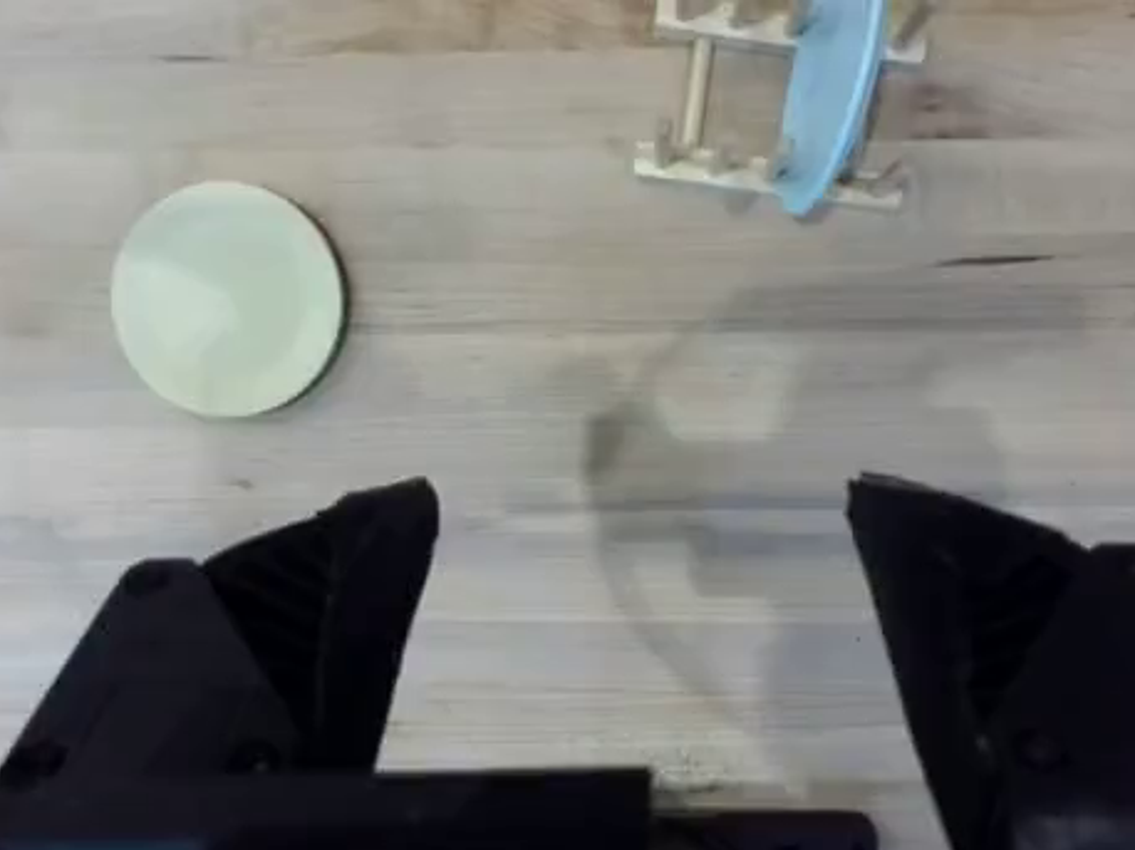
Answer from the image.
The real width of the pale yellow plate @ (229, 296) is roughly 0.121 metres.
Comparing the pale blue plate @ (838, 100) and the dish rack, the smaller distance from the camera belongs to the pale blue plate.
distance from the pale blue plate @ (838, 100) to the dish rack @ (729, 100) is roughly 0.106 metres
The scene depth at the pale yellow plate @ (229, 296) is 0.452 metres.
